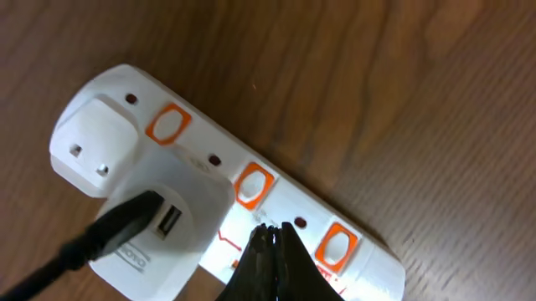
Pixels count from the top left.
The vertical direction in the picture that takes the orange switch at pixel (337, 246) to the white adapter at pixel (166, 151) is up.
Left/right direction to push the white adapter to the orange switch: right.
